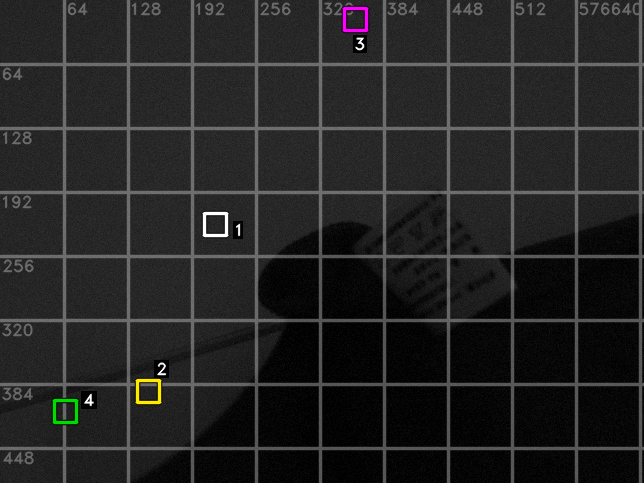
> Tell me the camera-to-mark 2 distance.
Somewhere near 0.163 m.
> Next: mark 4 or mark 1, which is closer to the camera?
That's mark 4.
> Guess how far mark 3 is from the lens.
It's about 0.296 m away.
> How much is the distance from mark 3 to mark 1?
Straight line: 0.164 m.
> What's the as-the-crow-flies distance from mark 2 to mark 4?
0.026 m
